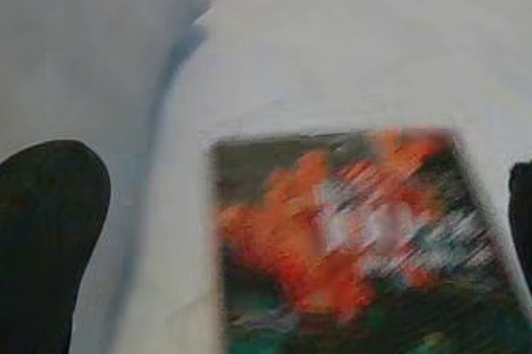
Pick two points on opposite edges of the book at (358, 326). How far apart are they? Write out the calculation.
Physical size ≈ 13.4 cm
Edges: (224, 334), (527, 316)
Apparent size = √((527 − 224)² + (334 − 316)²) = 304 px
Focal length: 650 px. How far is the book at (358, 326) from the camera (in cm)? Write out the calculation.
Distance = focal length × physical size / apparent size = 650 × 13.4 / 304 = 28.7 cm
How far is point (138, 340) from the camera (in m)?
0.26
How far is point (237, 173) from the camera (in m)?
0.33
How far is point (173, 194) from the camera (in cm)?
31.8
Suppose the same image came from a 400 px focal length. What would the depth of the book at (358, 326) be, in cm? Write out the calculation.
Distance = focal length × physical size / apparent size = 400 × 13.4 / 304 = 17.6 cm
